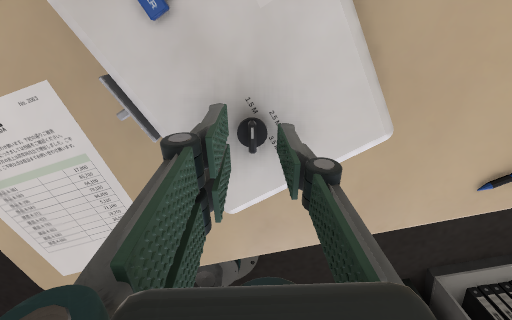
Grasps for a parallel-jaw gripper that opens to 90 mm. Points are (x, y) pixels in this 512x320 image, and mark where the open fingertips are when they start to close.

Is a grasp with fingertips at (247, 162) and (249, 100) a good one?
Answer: Yes

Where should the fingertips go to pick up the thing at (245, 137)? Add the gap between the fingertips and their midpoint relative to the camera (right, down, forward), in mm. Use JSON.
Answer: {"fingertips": [[226, 134], [278, 132]], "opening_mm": 48, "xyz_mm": [-3, -24, 213]}

